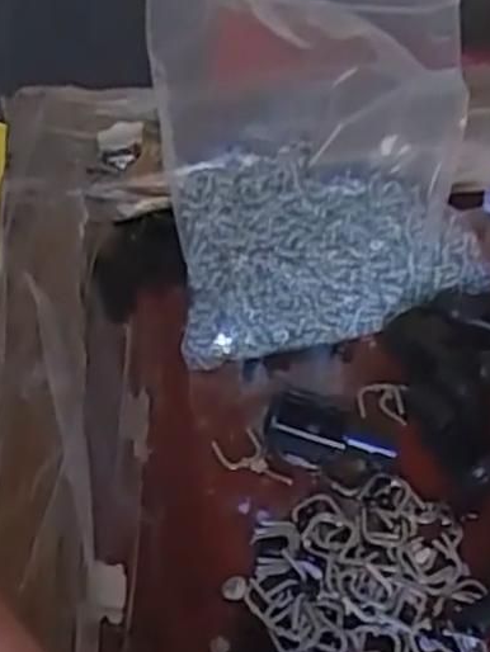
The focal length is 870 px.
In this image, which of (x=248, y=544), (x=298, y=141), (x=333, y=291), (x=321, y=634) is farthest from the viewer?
(x=298, y=141)

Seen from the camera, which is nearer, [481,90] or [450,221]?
[450,221]

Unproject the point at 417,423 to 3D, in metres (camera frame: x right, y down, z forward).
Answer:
(0.073, 0.042, 0.373)

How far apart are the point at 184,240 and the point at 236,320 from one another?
2.31 inches

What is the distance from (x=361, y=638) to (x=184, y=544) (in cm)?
7.7

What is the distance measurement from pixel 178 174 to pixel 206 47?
0.102 m

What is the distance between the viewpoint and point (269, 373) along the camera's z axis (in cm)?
39.4

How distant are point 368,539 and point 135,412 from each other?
11.4 centimetres

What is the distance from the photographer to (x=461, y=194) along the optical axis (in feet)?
1.525

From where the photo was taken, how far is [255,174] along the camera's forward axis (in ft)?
1.456

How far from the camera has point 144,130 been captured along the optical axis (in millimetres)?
479

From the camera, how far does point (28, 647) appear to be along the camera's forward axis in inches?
9.08

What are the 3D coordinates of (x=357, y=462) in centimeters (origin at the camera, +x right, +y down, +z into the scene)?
(4.6, 5.6, 35.8)

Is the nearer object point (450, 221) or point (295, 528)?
point (295, 528)

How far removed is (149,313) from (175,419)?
0.065m

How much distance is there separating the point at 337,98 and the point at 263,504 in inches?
8.87

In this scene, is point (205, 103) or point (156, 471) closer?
point (156, 471)

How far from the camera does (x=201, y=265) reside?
415 mm

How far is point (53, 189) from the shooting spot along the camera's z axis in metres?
0.464

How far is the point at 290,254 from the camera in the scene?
408mm

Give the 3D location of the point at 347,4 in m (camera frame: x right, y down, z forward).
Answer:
(0.058, -0.184, 0.532)

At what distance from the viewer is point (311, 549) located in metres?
0.328

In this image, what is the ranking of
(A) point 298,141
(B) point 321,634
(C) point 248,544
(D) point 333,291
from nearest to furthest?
(B) point 321,634 < (C) point 248,544 < (D) point 333,291 < (A) point 298,141
